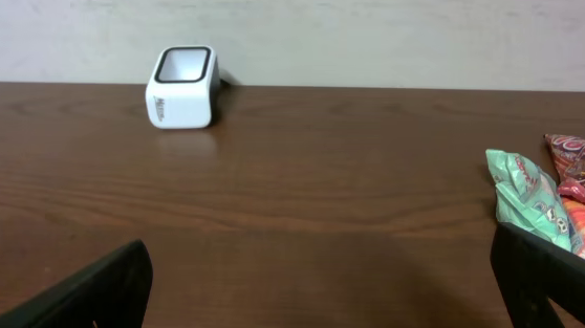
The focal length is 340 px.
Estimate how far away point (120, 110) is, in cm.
53.4
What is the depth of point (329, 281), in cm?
27.5
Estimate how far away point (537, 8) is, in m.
0.514
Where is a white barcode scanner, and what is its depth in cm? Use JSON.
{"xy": [183, 85], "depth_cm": 45.4}
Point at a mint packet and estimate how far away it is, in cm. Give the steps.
Location: (531, 209)
Edges: (497, 205), (556, 195)
Size in pixels = sqrt((556 - 497)^2 + (205 - 195)^2) = 60 px
True size ≈ 5.4 cm
Distance from the camera = focal length * true size / size in pixels = 340 * 5.4 / 60 = 30.6 cm
